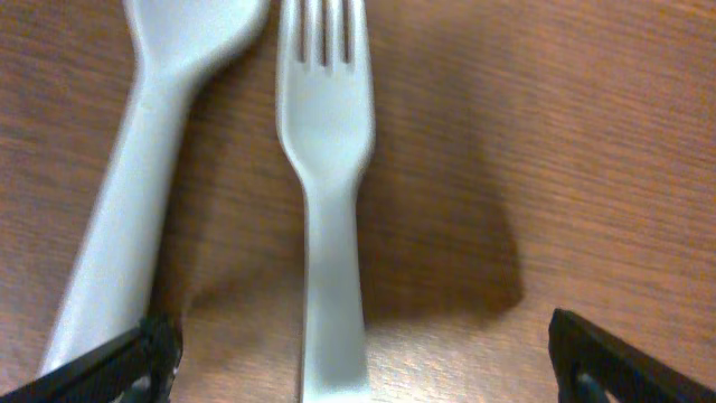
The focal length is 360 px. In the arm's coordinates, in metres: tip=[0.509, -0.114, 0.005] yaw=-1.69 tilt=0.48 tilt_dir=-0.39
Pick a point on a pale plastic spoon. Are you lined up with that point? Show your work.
Pale plastic spoon: pixel (190, 33)
Spot straight below the gripper: (352, 329)
Gap right in the picture: about -0.043 m
Gap up in the picture: about 0.077 m
Picture right, in the arm's axes = (cos(yaw), sin(yaw)) = (cos(-1.69), sin(-1.69)) = (-0.119, -0.993)
Picture up, in the arm's axes = (-sin(yaw), cos(yaw)) = (0.993, -0.119)
Move = gap right * picture right + gap up * picture up = -0.043 * (-0.119, -0.993) + 0.077 * (0.993, -0.119) = (0.082, 0.034) m
Target = tip + move = (0.509, -0.114) + (0.082, 0.034) = (0.591, -0.080) m
Distance to move = sqrt(0.082^2 + 0.034^2) = 0.089 m
Lined up (within 0.02 m)? 0.089 >= 0.02, so no
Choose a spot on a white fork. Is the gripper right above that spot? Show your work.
White fork: pixel (324, 93)
Spot straight below the gripper: (352, 329)
Gap right in the picture: about -0.009 m
Gap up in the picture: about 0.064 m
Picture right, in the arm's axes = (cos(yaw), sin(yaw)) = (cos(-1.69), sin(-1.69)) = (-0.119, -0.993)
Picture up, in the arm's axes = (-sin(yaw), cos(yaw)) = (0.993, -0.119)
Move = gap right * picture right + gap up * picture up = -0.009 * (-0.119, -0.993) + 0.064 * (0.993, -0.119) = (0.065, 0.001) m
Target = tip + move = (0.509, -0.114) + (0.065, 0.001) = (0.574, -0.113) m
Distance to move = sqrt(0.065^2 + 0.001^2) = 0.065 m
Lined up (within 0.02 m)? 0.065 >= 0.02, so no
